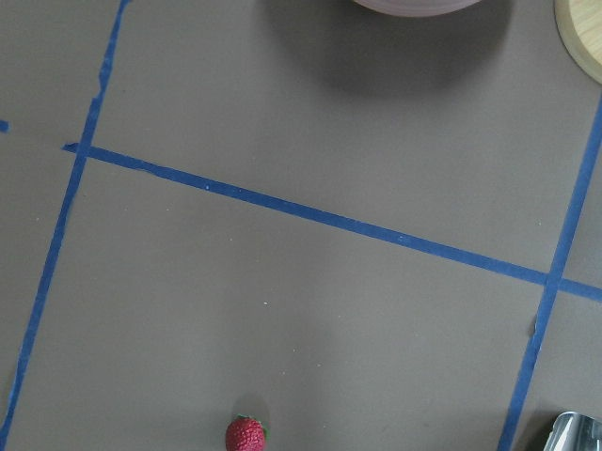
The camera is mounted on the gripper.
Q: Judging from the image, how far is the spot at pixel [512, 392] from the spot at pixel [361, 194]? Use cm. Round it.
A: 20
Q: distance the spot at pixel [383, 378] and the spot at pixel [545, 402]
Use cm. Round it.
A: 13
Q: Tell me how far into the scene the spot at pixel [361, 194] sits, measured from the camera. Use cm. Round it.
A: 35
